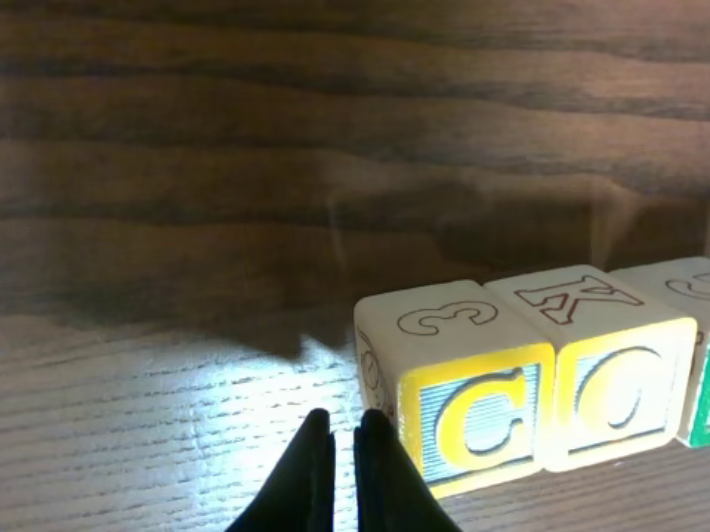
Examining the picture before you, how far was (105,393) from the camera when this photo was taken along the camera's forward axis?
0.10 metres

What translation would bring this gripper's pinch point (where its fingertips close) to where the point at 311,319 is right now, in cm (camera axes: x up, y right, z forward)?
(2.2, -0.6, 1.0)

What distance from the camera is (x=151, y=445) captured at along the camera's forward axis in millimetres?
106

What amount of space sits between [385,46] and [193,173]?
4.3 cm

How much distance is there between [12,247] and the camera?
86 mm

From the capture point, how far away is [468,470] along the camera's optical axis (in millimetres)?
89

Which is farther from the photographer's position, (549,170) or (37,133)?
(549,170)

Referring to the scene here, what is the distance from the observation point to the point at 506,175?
105mm

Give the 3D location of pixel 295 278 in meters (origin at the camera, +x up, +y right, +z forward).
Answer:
(-0.003, -0.013, 0.101)

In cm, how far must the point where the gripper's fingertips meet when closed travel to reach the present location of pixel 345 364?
1.9

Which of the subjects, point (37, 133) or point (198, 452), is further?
point (198, 452)

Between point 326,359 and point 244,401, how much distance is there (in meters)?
0.02

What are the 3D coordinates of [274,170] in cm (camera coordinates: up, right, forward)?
(1.9, -1.6, 9.3)

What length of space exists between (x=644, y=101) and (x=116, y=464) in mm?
143

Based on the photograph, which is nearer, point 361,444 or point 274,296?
point 361,444

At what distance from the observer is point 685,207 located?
0.392 ft

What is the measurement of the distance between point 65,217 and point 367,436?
0.221ft

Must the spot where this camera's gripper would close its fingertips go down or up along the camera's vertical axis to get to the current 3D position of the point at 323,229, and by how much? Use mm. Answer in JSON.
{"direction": "up", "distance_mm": 41}

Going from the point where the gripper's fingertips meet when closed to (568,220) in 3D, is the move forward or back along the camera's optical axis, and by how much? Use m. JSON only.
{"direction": "forward", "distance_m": 0.018}

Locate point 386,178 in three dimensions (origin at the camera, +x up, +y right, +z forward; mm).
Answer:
(18, 6, 99)

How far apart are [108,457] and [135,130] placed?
7.2 cm

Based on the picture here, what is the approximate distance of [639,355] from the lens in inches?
3.57

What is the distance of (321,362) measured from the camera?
109 millimetres

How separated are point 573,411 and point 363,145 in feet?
0.21

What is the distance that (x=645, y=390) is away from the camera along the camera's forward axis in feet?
0.31
